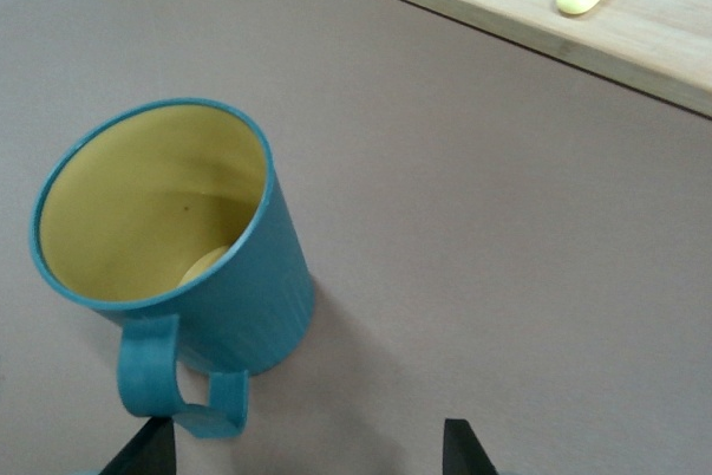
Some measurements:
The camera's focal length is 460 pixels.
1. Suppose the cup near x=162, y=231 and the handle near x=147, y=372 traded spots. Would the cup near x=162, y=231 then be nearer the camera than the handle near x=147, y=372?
yes
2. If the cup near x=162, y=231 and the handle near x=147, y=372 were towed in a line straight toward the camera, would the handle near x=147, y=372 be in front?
yes
